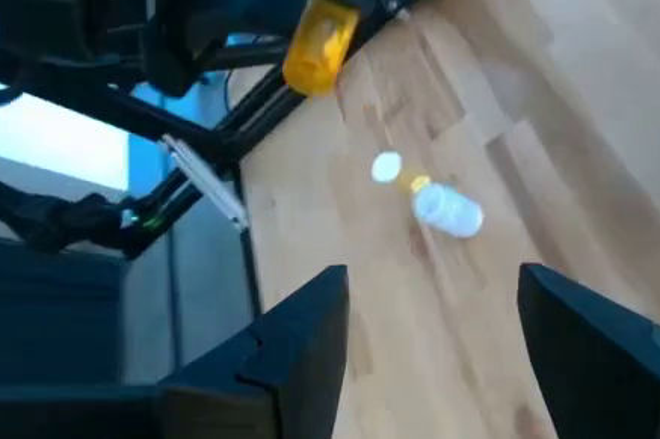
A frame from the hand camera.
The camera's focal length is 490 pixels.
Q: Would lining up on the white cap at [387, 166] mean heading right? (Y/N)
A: N
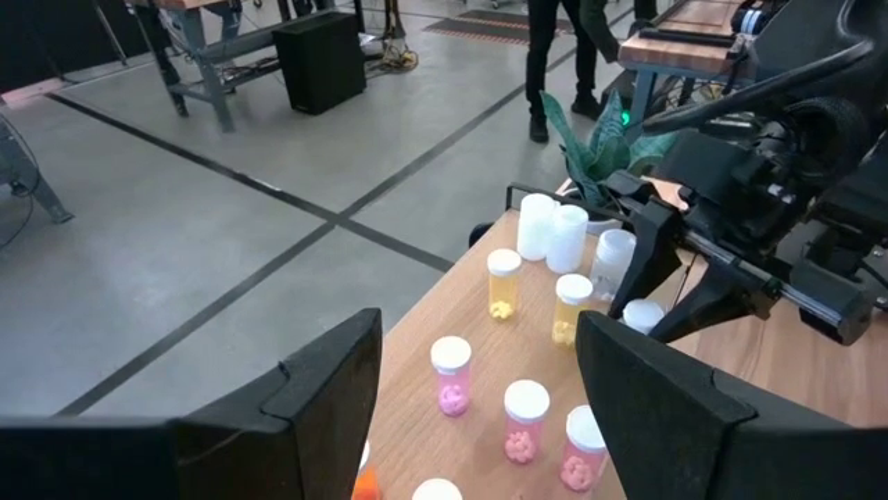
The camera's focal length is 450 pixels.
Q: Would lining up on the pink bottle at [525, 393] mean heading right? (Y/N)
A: Y
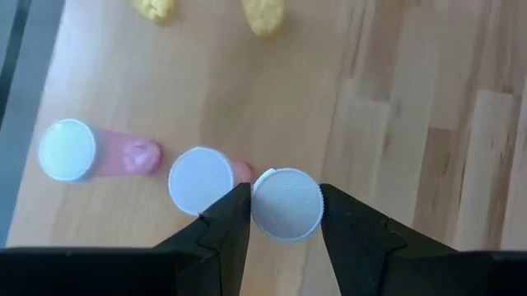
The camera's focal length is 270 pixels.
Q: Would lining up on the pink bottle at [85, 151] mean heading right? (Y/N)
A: N
